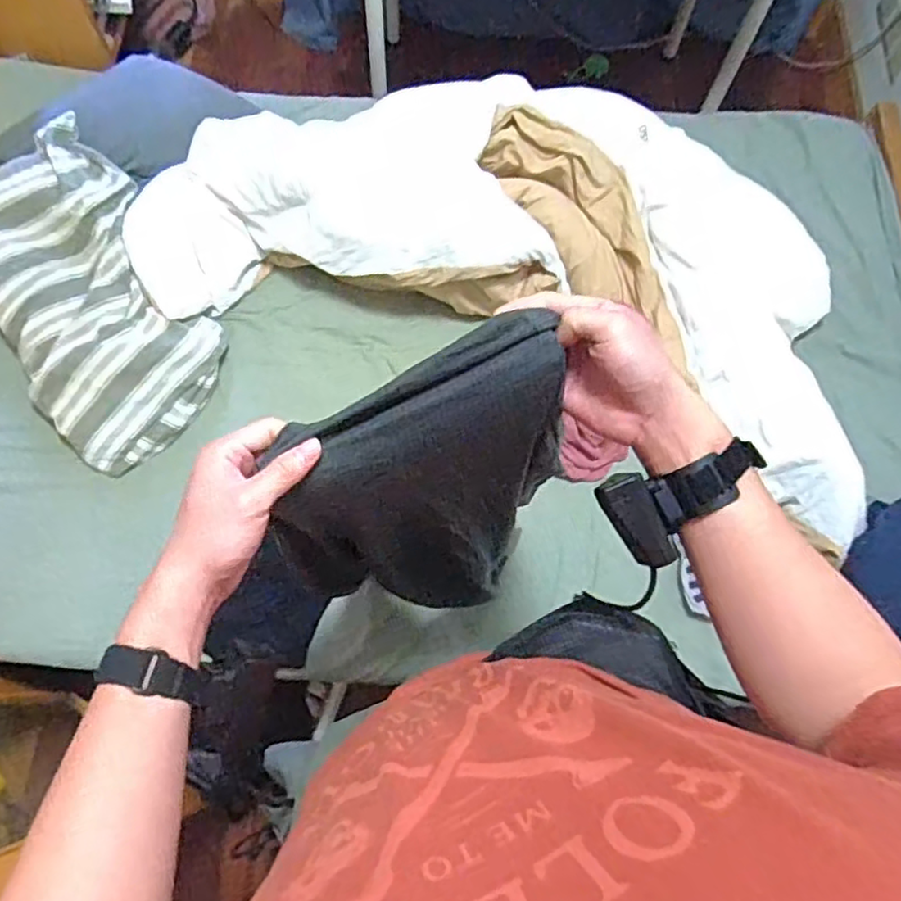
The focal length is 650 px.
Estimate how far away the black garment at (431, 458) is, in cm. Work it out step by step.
Edge pixels: (260, 458), (558, 458)
Real size ≈ 27.5 cm
Size in the image = 558 − 260 = 298 px
Distance = focal length × real size / size in the image = 650 × 27.5 / 298 = 60.0 cm
